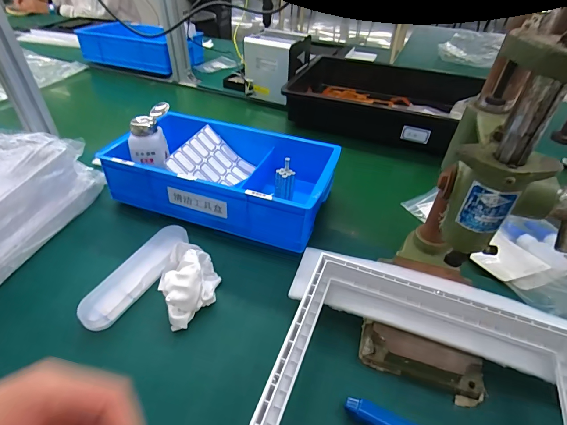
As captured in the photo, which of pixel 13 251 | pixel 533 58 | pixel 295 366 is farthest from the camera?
pixel 13 251

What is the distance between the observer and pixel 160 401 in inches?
13.79

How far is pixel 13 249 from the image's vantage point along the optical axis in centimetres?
45.8

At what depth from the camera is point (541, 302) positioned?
0.440 meters

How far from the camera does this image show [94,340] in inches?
15.87

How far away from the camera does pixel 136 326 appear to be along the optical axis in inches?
16.57

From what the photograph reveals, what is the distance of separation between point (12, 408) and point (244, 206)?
1.105 feet

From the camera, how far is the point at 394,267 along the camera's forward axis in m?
0.446

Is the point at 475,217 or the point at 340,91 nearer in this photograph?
the point at 475,217

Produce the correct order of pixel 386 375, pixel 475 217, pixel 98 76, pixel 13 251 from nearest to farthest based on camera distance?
1. pixel 475 217
2. pixel 386 375
3. pixel 13 251
4. pixel 98 76

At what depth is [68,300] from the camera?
0.426 meters

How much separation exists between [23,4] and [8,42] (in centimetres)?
134.9

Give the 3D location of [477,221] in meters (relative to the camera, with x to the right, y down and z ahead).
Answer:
(0.162, 0.007, 0.294)

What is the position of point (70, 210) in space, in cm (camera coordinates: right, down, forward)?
(-34.3, -0.3, 53.6)

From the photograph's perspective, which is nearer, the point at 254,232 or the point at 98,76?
the point at 254,232

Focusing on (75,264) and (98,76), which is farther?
(98,76)

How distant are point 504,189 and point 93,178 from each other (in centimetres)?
58.3

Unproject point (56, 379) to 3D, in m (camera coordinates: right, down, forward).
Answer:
(-0.132, 0.097, 0.194)

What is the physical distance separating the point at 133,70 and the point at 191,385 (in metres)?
1.006

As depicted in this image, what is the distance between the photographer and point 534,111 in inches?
9.38

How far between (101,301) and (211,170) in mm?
270

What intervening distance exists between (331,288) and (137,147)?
364mm

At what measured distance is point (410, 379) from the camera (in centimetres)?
38.2
